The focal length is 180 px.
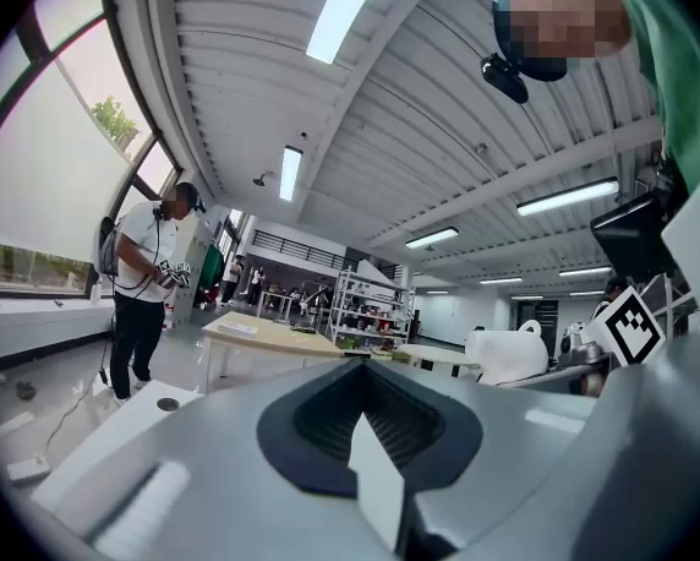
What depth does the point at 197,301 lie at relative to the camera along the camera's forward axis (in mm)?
3662

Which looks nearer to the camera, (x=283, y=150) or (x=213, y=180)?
(x=283, y=150)

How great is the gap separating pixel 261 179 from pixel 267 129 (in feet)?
2.36

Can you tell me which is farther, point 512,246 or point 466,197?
point 512,246

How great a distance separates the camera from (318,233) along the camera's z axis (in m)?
4.33

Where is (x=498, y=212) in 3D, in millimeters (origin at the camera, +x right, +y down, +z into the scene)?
(2287, -1028, 2246)

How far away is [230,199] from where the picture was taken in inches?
137.99

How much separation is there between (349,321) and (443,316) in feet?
9.38

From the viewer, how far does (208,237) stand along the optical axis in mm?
2897

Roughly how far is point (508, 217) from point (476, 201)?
2.990 feet

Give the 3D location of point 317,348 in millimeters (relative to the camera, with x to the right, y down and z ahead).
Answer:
(-241, 504, 1324)

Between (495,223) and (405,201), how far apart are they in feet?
5.30

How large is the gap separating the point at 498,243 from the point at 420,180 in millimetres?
2384

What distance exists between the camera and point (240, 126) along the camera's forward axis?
1.68m

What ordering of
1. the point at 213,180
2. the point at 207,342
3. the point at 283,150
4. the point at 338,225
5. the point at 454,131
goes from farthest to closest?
the point at 338,225 > the point at 213,180 > the point at 283,150 > the point at 454,131 > the point at 207,342

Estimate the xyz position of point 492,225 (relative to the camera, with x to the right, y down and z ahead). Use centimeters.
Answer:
(247.5, -92.7, 262.2)

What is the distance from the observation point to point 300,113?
1480 mm

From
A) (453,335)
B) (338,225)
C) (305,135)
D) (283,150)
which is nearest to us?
(305,135)

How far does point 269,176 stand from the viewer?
2682mm

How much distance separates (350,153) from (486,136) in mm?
1525

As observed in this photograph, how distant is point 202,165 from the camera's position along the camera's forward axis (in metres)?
2.24

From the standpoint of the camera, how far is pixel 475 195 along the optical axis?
6.432ft

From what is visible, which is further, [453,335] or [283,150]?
[453,335]
